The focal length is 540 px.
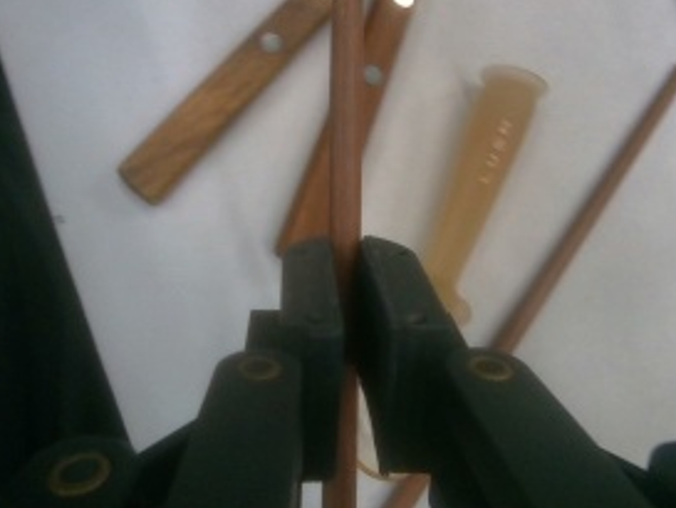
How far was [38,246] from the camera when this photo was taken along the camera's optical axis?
0.582 ft

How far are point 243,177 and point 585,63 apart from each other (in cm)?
12.0

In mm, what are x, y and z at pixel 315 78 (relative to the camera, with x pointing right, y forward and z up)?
(-7, 173, 57)

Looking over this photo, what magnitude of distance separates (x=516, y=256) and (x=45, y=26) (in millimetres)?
169

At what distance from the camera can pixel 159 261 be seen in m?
0.17

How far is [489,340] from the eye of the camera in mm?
179

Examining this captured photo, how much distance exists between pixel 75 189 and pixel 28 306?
4.8 centimetres

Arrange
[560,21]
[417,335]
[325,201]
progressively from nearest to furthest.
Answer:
[417,335], [325,201], [560,21]

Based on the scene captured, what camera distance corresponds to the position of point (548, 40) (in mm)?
183

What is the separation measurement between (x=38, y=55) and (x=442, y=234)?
0.458 ft

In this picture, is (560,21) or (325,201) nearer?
(325,201)

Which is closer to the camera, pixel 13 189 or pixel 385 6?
pixel 385 6

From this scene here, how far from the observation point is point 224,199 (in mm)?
169

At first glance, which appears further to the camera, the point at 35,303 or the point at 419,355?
the point at 35,303

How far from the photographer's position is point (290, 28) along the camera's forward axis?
16.1cm

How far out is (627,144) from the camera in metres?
0.19

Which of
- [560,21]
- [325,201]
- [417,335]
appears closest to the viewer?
[417,335]

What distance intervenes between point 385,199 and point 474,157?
0.03 metres

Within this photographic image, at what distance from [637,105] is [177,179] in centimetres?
15.4

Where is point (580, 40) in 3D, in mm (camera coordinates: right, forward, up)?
(81, 185, 72)

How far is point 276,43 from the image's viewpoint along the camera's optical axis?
0.16 m

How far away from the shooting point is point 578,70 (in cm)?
18.4

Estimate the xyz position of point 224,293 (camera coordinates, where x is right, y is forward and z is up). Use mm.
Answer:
(-36, 169, -12)
